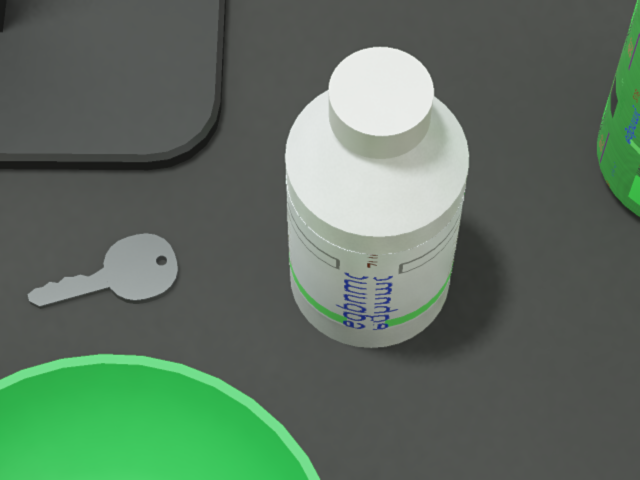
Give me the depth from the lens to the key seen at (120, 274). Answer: About 55.7 centimetres.
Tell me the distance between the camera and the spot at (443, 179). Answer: About 47.5 centimetres.
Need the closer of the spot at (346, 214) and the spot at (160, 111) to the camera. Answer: The spot at (346, 214).
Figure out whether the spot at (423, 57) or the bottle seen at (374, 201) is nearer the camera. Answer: The bottle seen at (374, 201).
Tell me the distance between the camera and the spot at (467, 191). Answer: About 57.6 centimetres.
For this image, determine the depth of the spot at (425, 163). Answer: About 46.8 centimetres.
